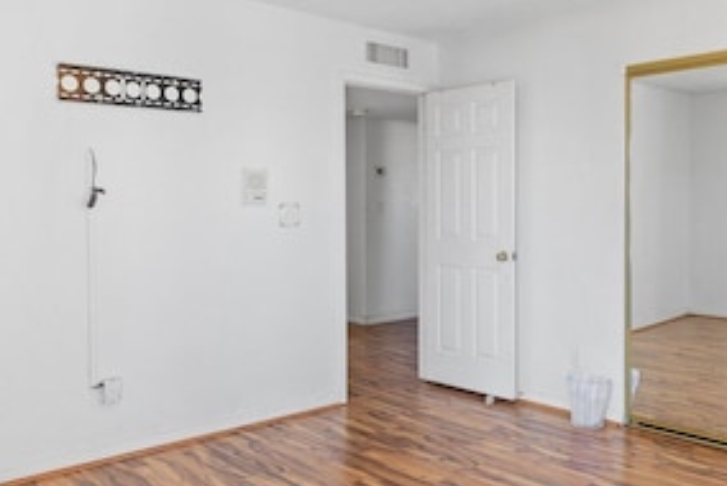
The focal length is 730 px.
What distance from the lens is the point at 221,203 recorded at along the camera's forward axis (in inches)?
170

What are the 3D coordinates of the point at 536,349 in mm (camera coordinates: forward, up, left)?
(4827, -700, -1163)

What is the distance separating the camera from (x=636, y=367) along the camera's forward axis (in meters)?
4.34

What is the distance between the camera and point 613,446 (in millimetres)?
3994

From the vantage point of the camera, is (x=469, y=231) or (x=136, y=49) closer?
(x=136, y=49)

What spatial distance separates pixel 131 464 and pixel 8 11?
231 cm

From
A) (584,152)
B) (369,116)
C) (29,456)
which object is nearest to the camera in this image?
(29,456)

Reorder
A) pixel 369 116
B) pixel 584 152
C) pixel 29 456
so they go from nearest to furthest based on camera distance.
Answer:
pixel 29 456 → pixel 584 152 → pixel 369 116

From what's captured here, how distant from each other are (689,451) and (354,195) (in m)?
4.92

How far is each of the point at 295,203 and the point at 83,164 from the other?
53.2 inches

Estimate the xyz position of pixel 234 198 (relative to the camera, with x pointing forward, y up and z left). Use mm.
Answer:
(4380, 273, 750)

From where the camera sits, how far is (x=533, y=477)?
356cm

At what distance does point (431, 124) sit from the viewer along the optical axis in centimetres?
533

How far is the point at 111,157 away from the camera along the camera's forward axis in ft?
12.7

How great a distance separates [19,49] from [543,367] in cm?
353

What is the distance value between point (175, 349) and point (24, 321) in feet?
2.66

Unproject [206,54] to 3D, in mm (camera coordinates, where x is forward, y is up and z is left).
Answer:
(4213, 1083, 886)

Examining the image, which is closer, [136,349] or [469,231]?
[136,349]

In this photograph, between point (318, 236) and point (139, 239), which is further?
point (318, 236)

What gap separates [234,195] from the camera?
14.4ft

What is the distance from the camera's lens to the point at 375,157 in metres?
8.18

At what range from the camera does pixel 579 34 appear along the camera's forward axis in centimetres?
449

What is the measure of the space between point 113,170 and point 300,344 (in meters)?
1.61
